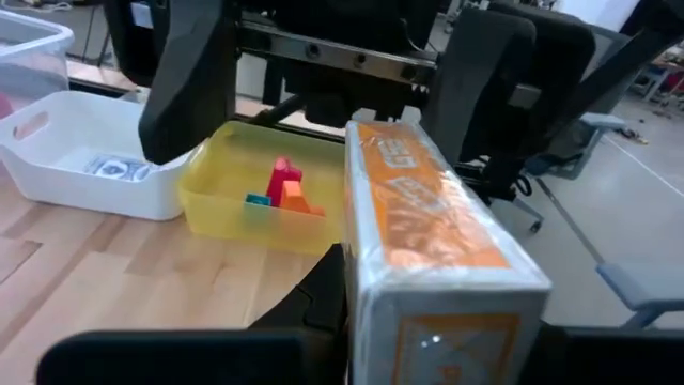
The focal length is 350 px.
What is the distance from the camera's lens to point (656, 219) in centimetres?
271.3

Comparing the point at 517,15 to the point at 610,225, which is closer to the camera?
the point at 517,15

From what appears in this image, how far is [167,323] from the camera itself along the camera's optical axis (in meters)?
0.316

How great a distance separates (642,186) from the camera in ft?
10.479

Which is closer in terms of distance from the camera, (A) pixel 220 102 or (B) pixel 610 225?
(A) pixel 220 102

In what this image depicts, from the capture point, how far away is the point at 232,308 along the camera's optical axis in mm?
343

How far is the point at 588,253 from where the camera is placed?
213.9 centimetres

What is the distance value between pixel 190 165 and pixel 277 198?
0.113 m

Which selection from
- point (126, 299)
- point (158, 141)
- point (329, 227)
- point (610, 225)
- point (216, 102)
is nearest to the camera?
point (158, 141)

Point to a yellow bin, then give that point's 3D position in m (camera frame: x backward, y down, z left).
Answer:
(214, 203), at (-0.382, 0.009, 0.144)

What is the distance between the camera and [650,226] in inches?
102.49

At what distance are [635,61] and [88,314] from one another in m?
0.735

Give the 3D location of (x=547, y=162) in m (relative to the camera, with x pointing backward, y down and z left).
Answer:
(-1.850, -0.181, -1.091)

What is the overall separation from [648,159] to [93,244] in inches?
193.42

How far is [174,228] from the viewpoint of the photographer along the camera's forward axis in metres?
0.410

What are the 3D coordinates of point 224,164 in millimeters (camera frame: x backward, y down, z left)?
(-528, -48, 183)

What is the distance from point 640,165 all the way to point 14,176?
4706 millimetres

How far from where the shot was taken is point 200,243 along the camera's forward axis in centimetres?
40.1
